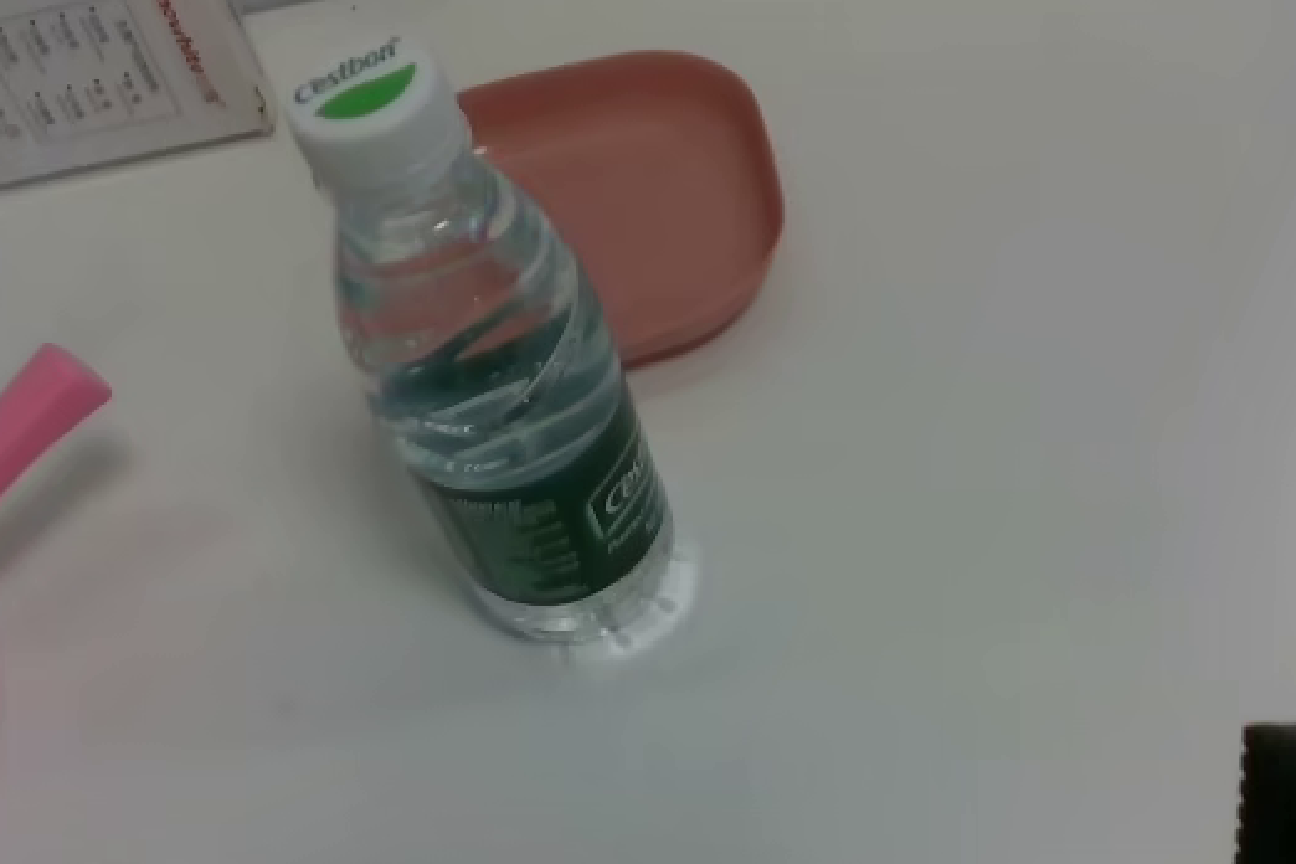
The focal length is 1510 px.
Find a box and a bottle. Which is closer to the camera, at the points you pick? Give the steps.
Box: pixel (63, 65), depth ≈ 49.3 cm
Bottle: pixel (477, 338), depth ≈ 29.6 cm
Compare the depths: 29.6 < 49.3
Closer to the camera: bottle
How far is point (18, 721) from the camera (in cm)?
39.2
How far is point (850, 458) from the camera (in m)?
0.403
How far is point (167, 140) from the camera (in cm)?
52.1
